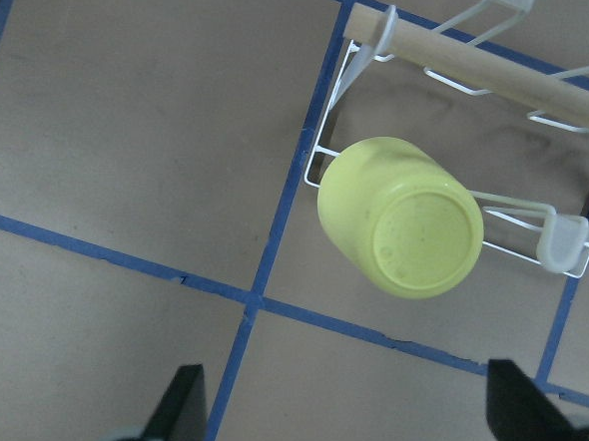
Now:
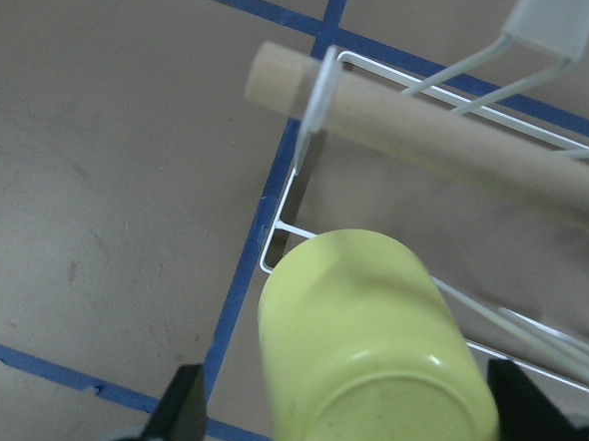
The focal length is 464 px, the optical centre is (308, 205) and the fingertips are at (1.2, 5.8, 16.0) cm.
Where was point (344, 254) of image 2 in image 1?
[383, 148]
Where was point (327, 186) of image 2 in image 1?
[352, 119]
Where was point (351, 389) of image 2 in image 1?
[401, 201]
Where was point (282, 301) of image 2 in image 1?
[343, 175]
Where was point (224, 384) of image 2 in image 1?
[277, 272]
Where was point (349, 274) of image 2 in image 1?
[389, 152]
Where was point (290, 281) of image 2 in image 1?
[347, 165]
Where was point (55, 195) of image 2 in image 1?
[143, 131]
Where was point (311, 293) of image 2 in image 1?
[364, 166]
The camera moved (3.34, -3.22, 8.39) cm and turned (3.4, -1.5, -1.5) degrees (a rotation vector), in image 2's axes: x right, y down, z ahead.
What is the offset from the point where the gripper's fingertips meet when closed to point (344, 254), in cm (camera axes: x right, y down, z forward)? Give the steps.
In image 1: (383, 148)
Lens distortion: small
Corrected for the turn = (383, 148) rotated by (-3.4, 1.5, 1.5) degrees = (396, 178)
Shift in y = 178 - 254 = -76 px
Pixels from centre = 178 - 205 = -27 px
Depth = (focal length * move down - pixels from centre * move ahead) / shift = (464 * (-3.22) - (-27) * 8.39) / (-76) = (-1494.08 - (-226.53)) / (-76) = -1267.55 / (-76) = 16.7 cm
Right of the camera = (x - centre x) * depth / focal length = (344 - 308) * 16.7 / 464 = 1.3 cm
Down from the camera = (y - centre y) * depth / focal length = (254 - 205) * 16.7 / 464 = 1.8 cm
From the fingertips = (right, down, depth) - fingertips = (1.3, 1.8, 16.7) - (1.2, 5.8, 16.0) = (0.1, -4.0, 0.7) cm
Between the fingers? no
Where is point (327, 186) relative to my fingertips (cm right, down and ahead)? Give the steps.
In image 1: (352, 119)
Lens distortion: small
Corrected for the turn = (352, 119) rotated by (-3.4, 1.5, 1.5) degrees = (366, 148)
Shift in x = 366 - 327 = 39 px
Pixels from centre = 366 - 308 = 58 px
Depth = (focal length * move right - pixels from centre * move ahead) / shift = (464 * 3.34 - 58 * 8.39) / 39 = (1549.76 - 486.62) / 39 = 1063.14 / 39 = 27.3 cm
Right of the camera = (x - centre x) * depth / focal length = (327 - 308) * 27.3 / 464 = 1.1 cm
Down from the camera = (y - centre y) * depth / focal length = (186 - 205) * 27.3 / 464 = -1.1 cm
From the fingertips = (right, down, depth) - fingertips = (1.1, -1.1, 27.3) - (1.2, 5.8, 16.0) = (-0.1, -6.9, 11.3) cm
Between the fingers? no
